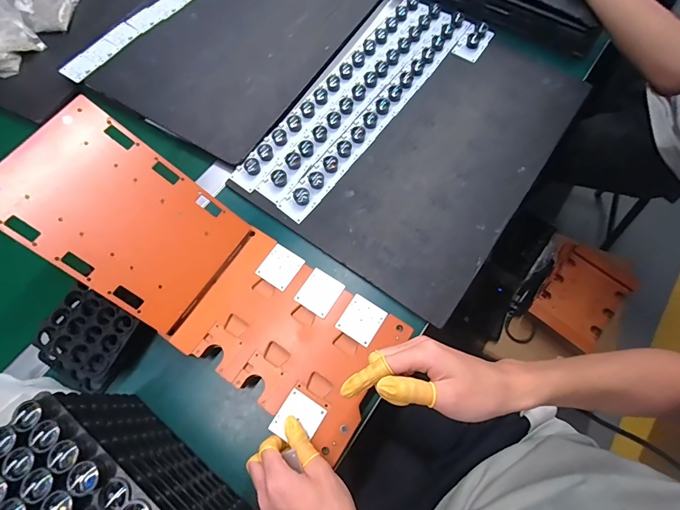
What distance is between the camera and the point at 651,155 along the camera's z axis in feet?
2.348

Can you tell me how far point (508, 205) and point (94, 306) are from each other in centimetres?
56.0

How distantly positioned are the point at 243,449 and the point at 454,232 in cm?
37.6

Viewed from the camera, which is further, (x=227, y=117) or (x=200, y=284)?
(x=227, y=117)

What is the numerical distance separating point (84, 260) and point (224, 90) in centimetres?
34.8

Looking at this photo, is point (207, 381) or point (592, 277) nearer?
point (207, 381)

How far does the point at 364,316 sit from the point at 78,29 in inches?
28.24

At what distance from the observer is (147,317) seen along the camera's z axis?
0.397m

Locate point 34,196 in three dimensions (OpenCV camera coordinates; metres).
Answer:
(-0.316, -0.061, 0.369)

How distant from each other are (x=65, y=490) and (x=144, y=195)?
11.11 inches

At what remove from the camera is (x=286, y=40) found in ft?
2.031

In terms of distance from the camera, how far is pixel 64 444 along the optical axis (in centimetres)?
27.5

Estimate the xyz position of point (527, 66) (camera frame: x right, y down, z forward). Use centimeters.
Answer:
(30.0, -30.2, 57.2)

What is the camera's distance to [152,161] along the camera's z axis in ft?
1.354

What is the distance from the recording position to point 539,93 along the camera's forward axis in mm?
558

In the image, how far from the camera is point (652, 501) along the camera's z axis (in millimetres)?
284

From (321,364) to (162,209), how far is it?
0.840 ft

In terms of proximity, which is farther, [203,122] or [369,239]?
[203,122]

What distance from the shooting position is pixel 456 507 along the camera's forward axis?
47.2 centimetres

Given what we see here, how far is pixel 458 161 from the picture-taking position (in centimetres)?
53.1

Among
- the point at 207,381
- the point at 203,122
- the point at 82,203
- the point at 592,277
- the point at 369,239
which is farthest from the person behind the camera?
the point at 592,277

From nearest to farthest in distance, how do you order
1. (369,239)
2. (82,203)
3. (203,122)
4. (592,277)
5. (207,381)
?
(82,203) < (207,381) < (369,239) < (203,122) < (592,277)

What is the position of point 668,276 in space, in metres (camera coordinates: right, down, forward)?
(1.099, 0.073, 1.197)
